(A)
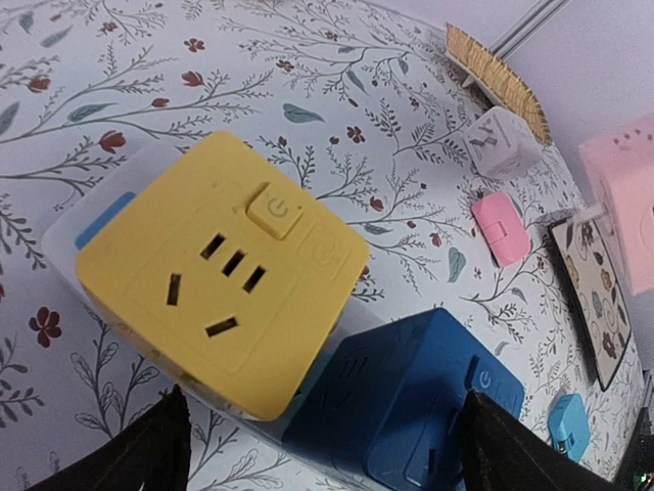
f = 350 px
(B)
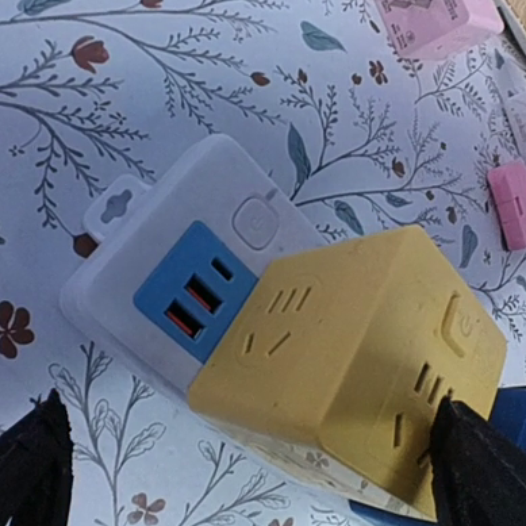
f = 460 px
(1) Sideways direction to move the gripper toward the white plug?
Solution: Left
